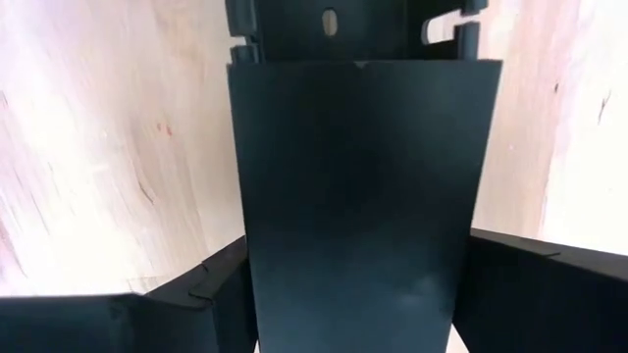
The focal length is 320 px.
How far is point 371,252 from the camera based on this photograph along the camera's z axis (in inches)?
2.88

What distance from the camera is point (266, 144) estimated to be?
0.208 feet

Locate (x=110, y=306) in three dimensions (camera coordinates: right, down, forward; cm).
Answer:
(-2.2, 1.3, 3.4)

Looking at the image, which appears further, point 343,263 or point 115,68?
point 115,68

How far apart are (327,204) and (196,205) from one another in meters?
0.07

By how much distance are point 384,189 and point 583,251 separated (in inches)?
1.58

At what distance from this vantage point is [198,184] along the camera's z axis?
0.392ft

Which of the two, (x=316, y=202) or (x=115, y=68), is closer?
(x=316, y=202)

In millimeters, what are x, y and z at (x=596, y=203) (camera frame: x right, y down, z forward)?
(113, 9, 129)

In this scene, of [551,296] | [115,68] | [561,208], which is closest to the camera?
[551,296]

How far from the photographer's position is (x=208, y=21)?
10.2 cm

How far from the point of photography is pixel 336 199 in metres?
0.07

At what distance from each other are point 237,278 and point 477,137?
5.8 centimetres

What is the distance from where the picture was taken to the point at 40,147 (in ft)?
0.37

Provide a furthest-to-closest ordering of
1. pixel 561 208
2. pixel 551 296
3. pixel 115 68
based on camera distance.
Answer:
pixel 561 208 > pixel 115 68 > pixel 551 296

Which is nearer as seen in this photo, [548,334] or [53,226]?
[548,334]

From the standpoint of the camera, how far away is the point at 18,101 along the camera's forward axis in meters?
0.11

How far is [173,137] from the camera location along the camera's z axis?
0.372 feet

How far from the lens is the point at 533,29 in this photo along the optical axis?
0.11m

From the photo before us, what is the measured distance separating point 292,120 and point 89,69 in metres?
0.09

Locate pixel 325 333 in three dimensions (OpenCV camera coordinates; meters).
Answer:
(0.002, 0.039, 0.082)

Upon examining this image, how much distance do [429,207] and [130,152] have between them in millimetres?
103

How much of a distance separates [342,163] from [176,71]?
0.243ft
